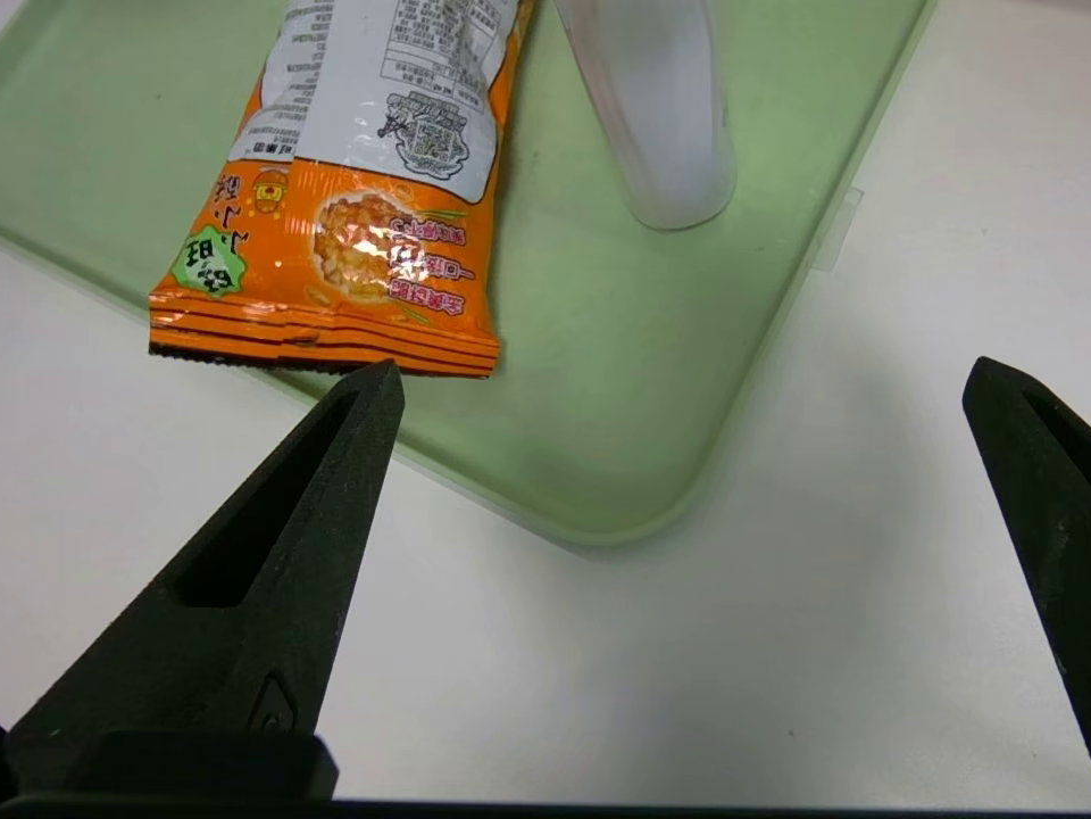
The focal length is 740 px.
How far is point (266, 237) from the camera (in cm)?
21.9
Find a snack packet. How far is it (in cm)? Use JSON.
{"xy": [325, 274], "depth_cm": 22.2}
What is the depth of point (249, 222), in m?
0.219
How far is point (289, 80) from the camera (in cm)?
23.4
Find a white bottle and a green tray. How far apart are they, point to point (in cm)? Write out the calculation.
White bottle: pixel (643, 49), depth: about 16.5 cm
Green tray: pixel (78, 140), depth: about 31.9 cm
Offset across the image: about 24.4 cm
Depth offset = 31.9 - 16.5 = 15.4 cm
Distance = sqrt(offset across the image^2 + depth offset^2) = sqrt(24.4^2 + 15.4^2) = 28.9 cm
